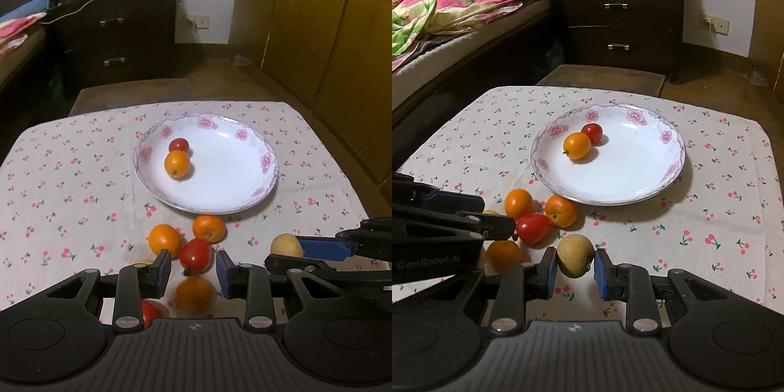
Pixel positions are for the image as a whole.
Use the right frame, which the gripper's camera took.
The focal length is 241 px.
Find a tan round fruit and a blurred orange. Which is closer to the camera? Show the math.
Tan round fruit: pixel (576, 256), depth ~ 13.5 cm
Blurred orange: pixel (503, 256), depth ~ 21.2 cm
Comparison: 13.5 < 21.2
Closer to the camera: tan round fruit
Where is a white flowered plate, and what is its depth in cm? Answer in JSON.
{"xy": [678, 167], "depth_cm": 23.7}
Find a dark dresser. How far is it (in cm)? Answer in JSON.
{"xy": [621, 26], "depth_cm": 81.1}
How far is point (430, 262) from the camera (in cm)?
8.5
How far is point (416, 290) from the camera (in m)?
0.219
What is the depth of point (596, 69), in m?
0.533
